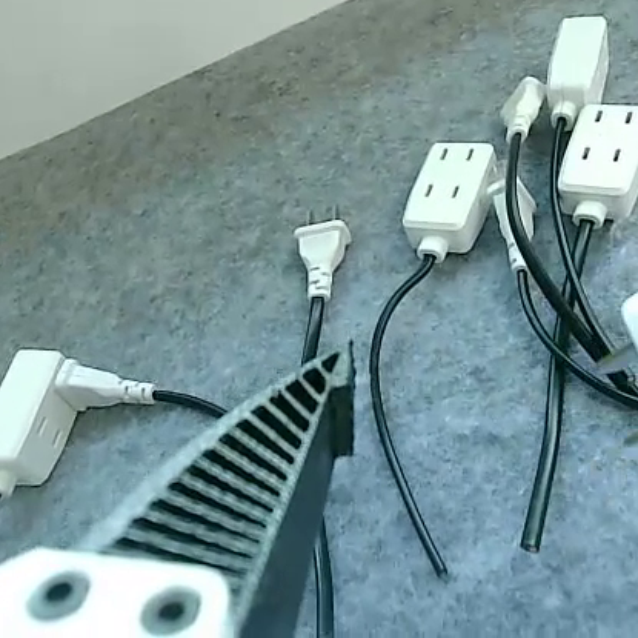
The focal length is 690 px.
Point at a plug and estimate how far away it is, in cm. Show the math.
Position in the image: (581, 54)
Edges: (549, 65), (606, 77)
Span in pixels = √((606 - 549)² + (77 - 65)²) = 58 px
Real span ≈ 2.6 cm
Distance = focal length · real span / span in pixels = 690 · 2.6 / 58 = 30.9 cm
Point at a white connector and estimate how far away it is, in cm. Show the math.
Position in the image: (448, 206)
Edges: (413, 188), (488, 210)
Span in pixels = √((488 - 413)² + (210 - 188)²) = 78 px
Real span ≈ 3.3 cm
Distance = focal length · real span / span in pixels = 690 · 3.3 / 78 = 29.2 cm
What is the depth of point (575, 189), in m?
0.27
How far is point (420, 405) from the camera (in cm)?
24.7
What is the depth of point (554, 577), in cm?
19.9
